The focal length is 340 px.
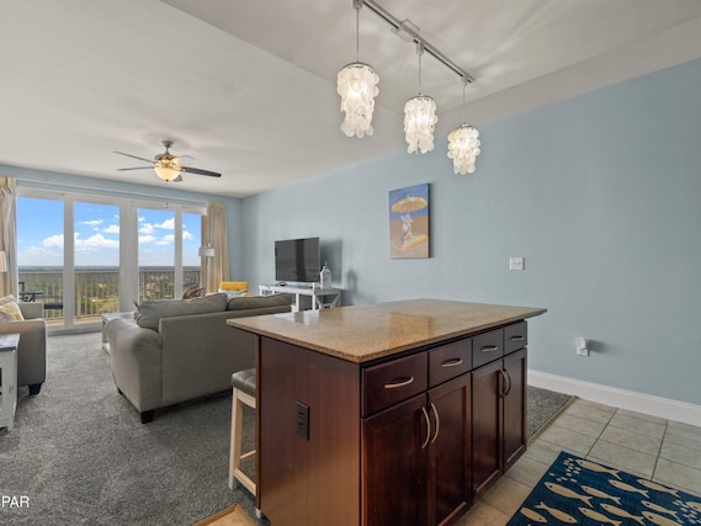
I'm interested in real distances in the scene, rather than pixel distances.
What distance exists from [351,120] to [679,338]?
279cm

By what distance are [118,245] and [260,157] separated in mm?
3313

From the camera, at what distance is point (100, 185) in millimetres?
5457

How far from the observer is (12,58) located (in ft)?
7.36

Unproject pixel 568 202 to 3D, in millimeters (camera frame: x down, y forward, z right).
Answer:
(-518, 3022, 1856)

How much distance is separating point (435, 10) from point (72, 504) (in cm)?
303

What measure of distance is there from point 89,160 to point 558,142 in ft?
18.2

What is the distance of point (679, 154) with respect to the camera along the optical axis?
8.32ft

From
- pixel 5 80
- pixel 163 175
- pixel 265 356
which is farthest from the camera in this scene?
pixel 163 175

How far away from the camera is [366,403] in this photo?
1.02 m

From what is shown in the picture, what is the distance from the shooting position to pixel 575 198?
9.79ft

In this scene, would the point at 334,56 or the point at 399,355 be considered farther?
the point at 334,56

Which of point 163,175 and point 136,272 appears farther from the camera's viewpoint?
point 136,272

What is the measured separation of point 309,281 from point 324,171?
5.71 ft

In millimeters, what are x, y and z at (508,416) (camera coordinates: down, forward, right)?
(763, 1737, 776)

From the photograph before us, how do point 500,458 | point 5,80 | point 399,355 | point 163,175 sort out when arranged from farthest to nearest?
1. point 163,175
2. point 5,80
3. point 500,458
4. point 399,355

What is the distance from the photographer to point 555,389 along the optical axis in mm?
3091

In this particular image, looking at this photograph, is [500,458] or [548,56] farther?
[548,56]

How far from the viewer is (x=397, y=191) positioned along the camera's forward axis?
170 inches

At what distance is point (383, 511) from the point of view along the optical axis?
1.07 m

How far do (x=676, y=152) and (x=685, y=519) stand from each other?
7.56 ft

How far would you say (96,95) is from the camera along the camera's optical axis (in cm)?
277

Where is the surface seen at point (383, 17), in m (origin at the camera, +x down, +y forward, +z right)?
(-1.30, 1.82, 0.17)
